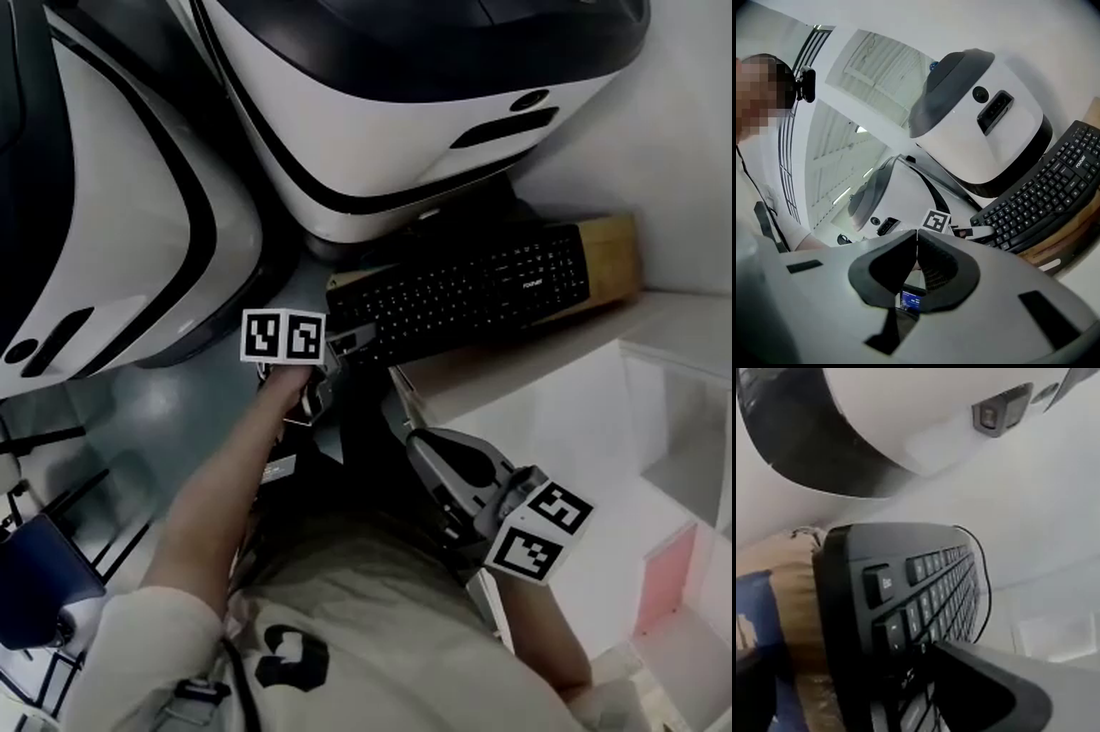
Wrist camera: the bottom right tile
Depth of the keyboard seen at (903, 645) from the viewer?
Approximately 4.0 in.
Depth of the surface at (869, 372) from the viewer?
Approximately 6.1 in.
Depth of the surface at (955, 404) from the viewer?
Approximately 9.3 in.
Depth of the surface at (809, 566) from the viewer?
Approximately 3.3 in.
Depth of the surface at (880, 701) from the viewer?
Approximately 3.3 in.
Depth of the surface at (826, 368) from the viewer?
Approximately 5.4 in.
